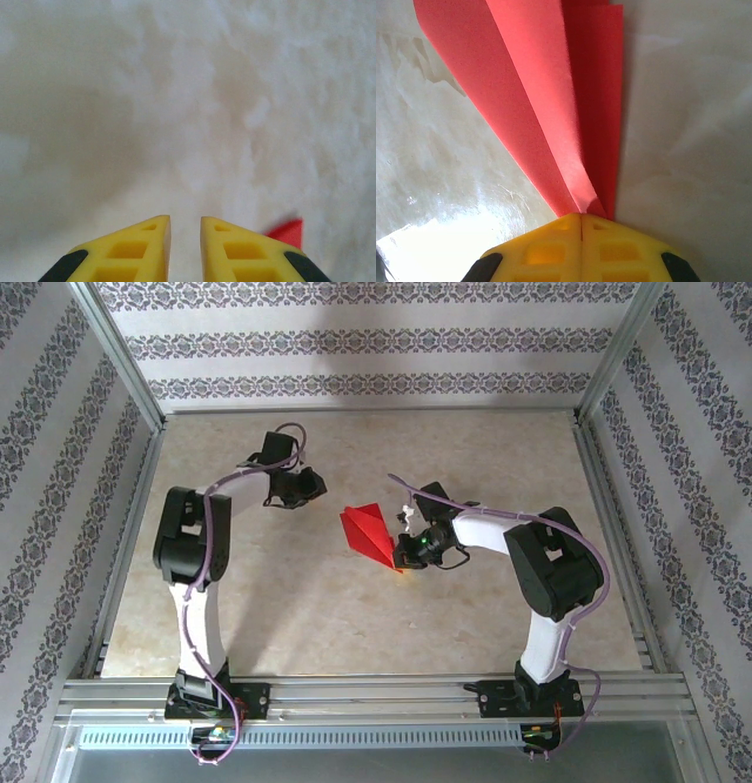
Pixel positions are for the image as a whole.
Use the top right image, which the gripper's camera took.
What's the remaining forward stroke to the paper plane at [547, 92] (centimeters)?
1.0
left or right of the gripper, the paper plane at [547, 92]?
left
